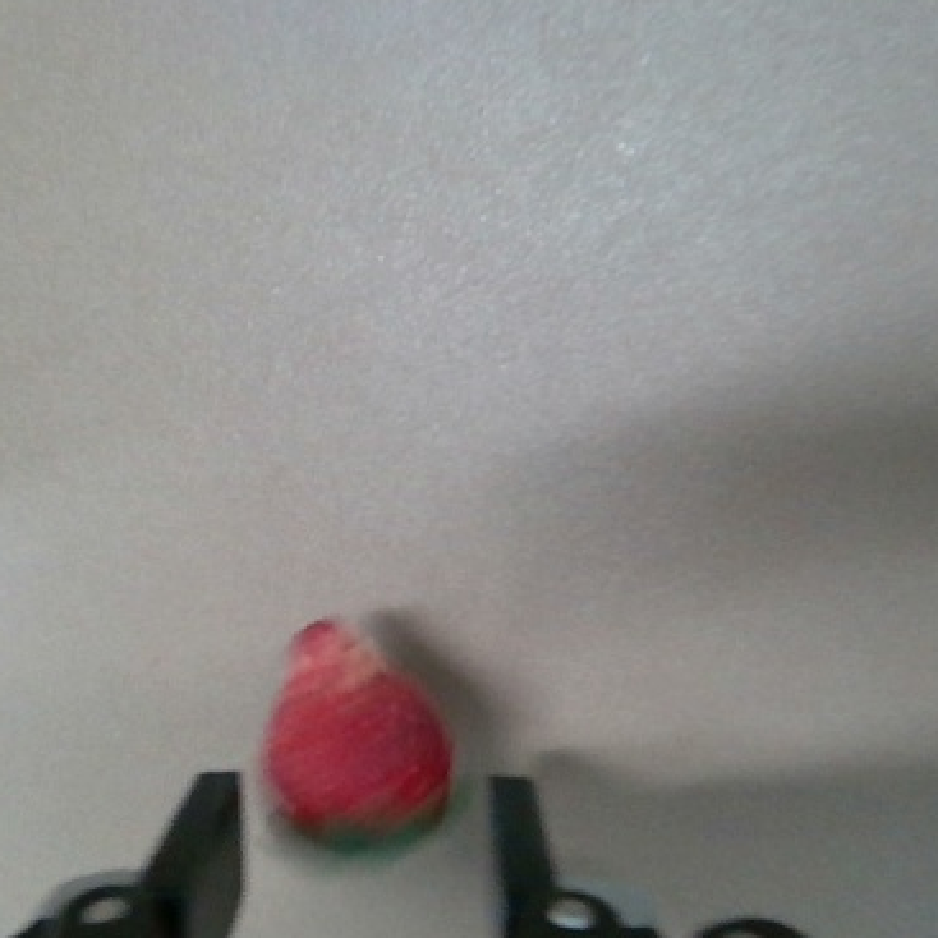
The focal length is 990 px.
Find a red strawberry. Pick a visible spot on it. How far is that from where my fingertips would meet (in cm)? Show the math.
Where the fingertips would meet: pixel (368, 831), depth ≈ 16.4 cm
Red strawberry: pixel (356, 755), depth ≈ 15.4 cm
Ahead = object depth - fingertip depth = 15.4 - 16.4 = -1.0 cm
Right of the fingertips ≈ -0.1 cm
Down from the fingertips ≈ -1.6 cm
Distance = √(ahead² + right² + down²) = √((-1.0)² + (-0.1)² + (-1.6)²) = 1.9 cm
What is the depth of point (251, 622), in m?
0.185
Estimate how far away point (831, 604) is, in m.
0.150
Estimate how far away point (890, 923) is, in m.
0.152
